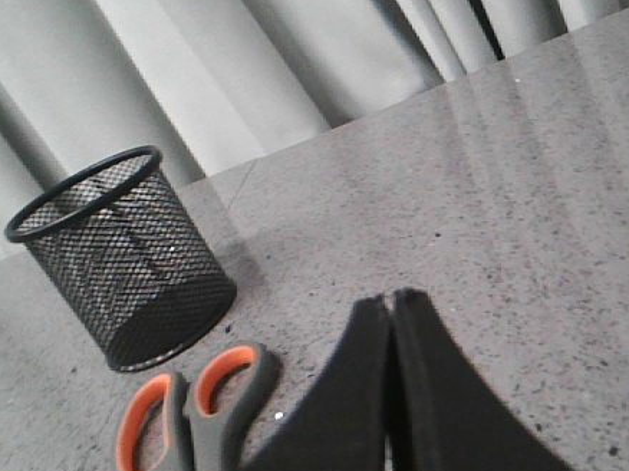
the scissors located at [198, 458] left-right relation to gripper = Left
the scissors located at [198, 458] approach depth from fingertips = 0.124 m
